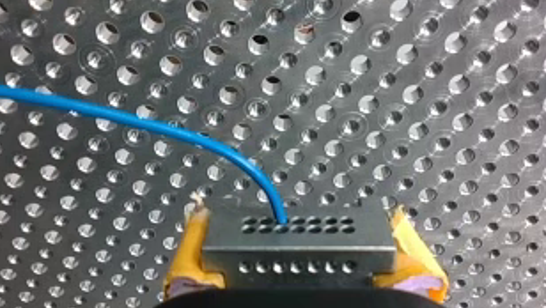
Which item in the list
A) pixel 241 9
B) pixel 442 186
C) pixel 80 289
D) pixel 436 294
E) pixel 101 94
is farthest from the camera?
pixel 80 289

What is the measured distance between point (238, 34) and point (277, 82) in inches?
1.15

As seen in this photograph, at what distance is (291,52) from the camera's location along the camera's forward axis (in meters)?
0.229

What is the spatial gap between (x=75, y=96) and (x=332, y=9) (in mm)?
122

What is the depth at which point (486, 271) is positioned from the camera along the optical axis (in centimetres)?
30.0

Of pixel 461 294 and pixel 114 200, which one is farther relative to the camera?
pixel 461 294

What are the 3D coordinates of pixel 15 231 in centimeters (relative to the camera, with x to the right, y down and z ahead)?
(-14.0, 4.2, 29.5)

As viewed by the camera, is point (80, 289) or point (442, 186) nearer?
point (442, 186)

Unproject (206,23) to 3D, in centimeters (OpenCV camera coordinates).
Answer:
(-2.8, -5.4, 22.3)

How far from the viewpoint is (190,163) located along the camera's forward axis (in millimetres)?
267

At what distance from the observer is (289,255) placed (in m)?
0.120

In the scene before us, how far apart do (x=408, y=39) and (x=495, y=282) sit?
6.43 inches

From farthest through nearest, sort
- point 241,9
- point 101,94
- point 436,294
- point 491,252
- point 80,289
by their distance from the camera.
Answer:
1. point 80,289
2. point 491,252
3. point 101,94
4. point 241,9
5. point 436,294

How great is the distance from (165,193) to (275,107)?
0.254 feet

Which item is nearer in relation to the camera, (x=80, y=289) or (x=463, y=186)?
(x=463, y=186)

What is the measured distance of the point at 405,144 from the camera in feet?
0.831

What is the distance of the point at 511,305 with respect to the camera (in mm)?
317

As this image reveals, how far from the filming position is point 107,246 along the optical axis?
300mm

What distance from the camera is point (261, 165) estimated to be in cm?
26.5

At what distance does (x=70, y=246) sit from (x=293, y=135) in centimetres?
14.4

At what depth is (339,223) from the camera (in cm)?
12.9

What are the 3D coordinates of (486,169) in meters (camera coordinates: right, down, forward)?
(0.106, 0.007, 0.263)
